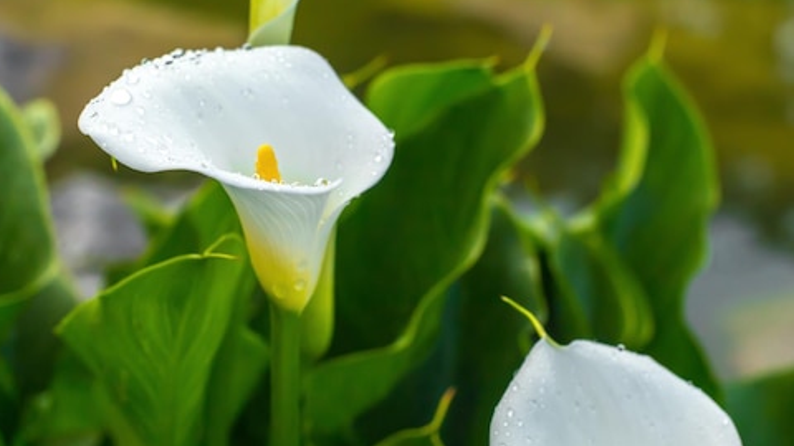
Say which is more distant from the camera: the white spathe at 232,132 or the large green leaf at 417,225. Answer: the large green leaf
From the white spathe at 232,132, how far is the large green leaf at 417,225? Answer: around 20.0 cm
